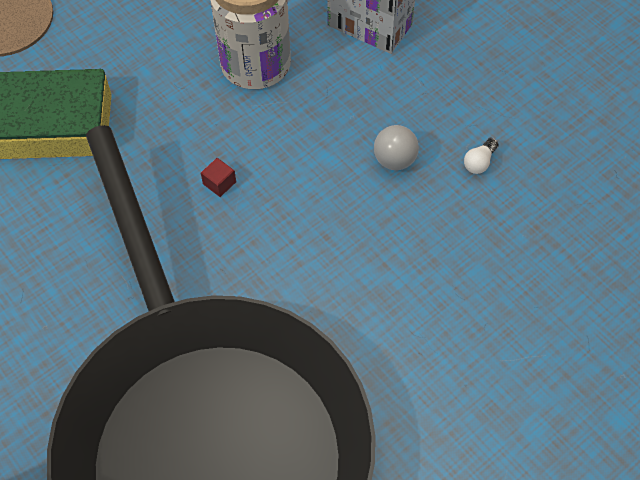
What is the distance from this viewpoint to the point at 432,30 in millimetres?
978

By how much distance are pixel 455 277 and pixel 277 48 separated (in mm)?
262

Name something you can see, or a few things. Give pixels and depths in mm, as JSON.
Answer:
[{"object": "block", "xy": [218, 177], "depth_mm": 872}]

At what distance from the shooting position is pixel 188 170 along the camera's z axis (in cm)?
90.1

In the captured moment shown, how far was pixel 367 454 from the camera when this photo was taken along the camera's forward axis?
0.73 metres

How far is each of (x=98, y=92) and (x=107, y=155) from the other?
3.94 inches

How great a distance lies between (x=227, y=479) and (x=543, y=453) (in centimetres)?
24.3

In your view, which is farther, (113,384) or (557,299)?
(557,299)

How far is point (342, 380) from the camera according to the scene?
0.77m

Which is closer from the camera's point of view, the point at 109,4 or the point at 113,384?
the point at 113,384

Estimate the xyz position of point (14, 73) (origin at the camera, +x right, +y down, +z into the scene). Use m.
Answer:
(-0.279, -0.152, 0.911)

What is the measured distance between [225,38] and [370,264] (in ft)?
0.79

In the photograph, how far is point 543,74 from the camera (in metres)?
0.95

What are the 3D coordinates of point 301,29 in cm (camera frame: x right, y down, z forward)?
(-1.8, -20.7, 98.1)

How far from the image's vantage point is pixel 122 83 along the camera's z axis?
951mm

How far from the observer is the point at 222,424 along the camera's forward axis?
780 mm

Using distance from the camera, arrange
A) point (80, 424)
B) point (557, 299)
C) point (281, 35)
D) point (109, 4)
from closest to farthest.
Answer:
point (80, 424), point (557, 299), point (281, 35), point (109, 4)

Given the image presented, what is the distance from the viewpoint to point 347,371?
75.9cm
